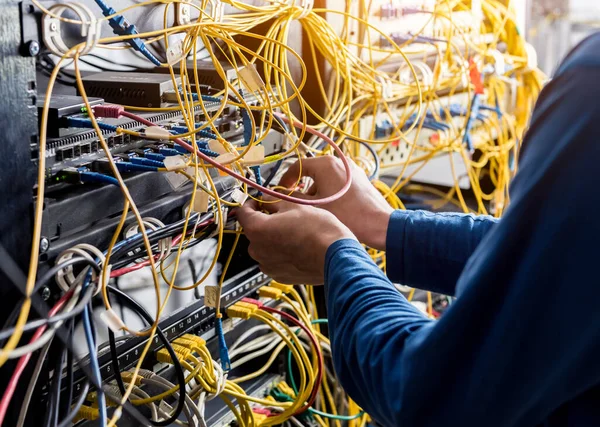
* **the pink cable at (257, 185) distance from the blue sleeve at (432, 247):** 12 in
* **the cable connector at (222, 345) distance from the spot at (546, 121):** 24 in
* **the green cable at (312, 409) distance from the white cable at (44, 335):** 26 in
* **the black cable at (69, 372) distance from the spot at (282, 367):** 24 in
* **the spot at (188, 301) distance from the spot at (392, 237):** 12 in
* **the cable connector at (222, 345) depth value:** 58 in
